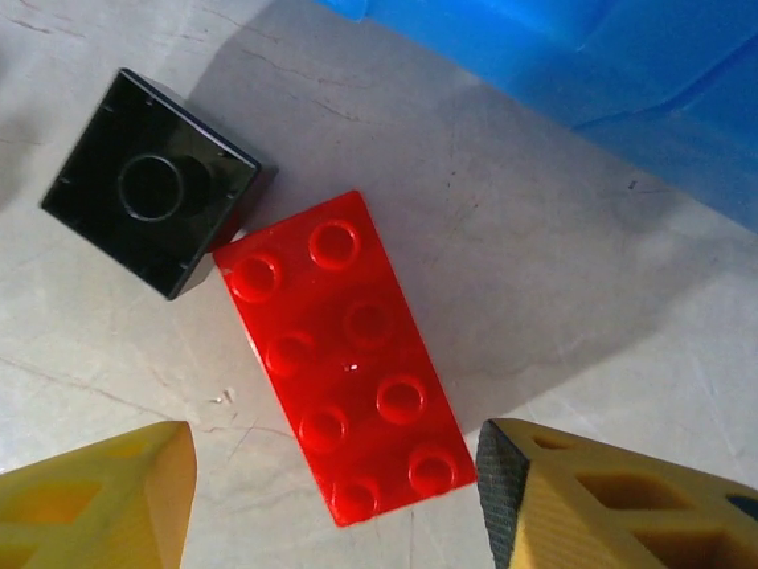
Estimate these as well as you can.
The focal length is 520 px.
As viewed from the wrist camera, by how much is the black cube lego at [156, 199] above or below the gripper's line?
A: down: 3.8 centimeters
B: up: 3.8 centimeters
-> B: up: 3.8 centimeters
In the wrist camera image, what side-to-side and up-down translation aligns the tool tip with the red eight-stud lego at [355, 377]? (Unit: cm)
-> Right: 0.4 centimeters, up: 0.7 centimeters.
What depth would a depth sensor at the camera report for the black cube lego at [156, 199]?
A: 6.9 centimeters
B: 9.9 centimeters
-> B: 9.9 centimeters
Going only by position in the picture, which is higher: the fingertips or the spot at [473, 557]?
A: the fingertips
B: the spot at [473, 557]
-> A: the fingertips
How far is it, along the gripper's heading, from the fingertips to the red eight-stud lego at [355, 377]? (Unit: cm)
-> 1.2 centimeters.
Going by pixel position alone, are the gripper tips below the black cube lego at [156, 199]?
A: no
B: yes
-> B: yes
